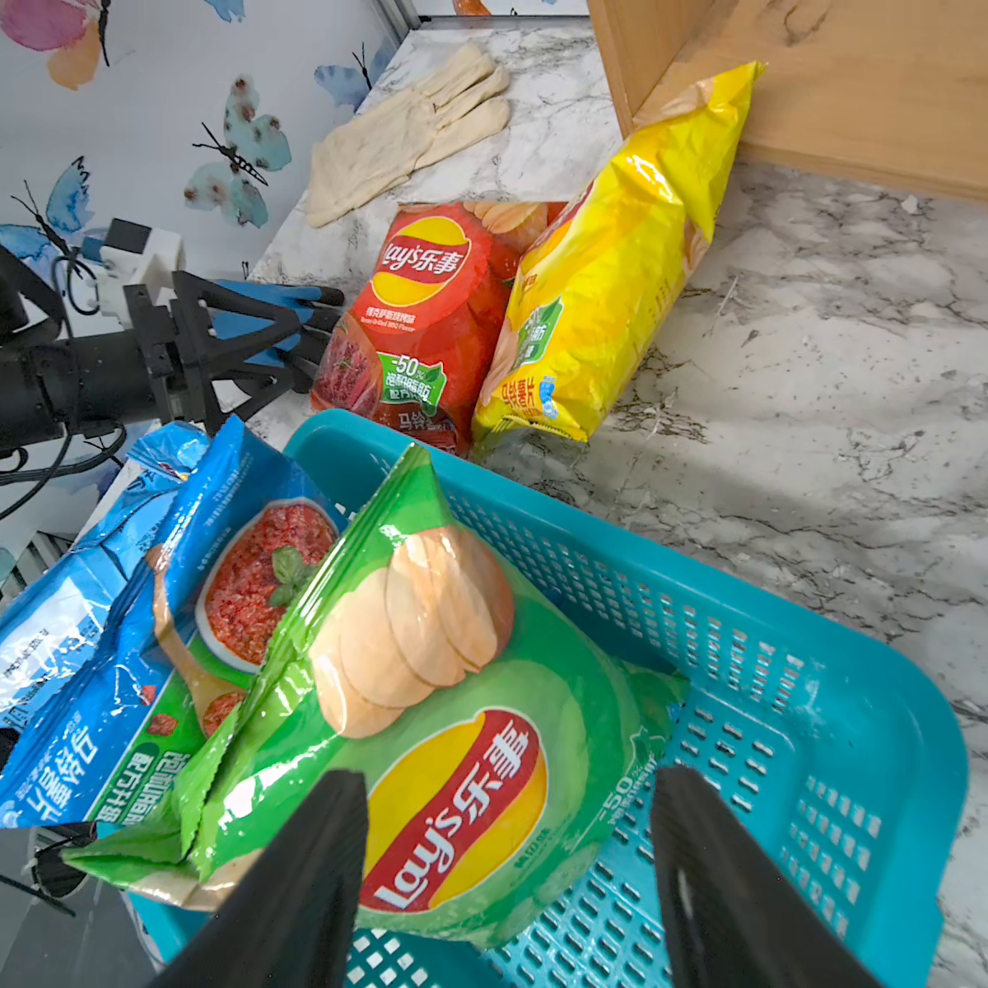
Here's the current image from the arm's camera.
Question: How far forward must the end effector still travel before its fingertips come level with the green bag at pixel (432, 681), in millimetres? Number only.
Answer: 66

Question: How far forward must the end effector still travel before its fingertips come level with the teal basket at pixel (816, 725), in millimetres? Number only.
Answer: 115

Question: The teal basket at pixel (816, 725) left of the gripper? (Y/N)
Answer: N

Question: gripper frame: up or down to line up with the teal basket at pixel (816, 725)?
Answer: down

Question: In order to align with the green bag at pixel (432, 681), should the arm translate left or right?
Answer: left

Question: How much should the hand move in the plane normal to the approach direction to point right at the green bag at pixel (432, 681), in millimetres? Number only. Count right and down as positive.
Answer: (-20, 38)

